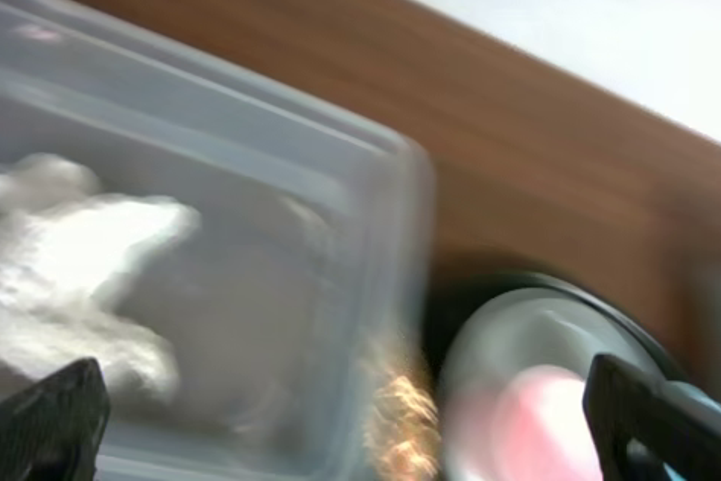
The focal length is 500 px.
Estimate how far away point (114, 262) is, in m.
0.263
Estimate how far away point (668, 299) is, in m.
0.447
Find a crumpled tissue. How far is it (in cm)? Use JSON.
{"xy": [43, 274], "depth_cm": 24.3}
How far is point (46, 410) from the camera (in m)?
0.077
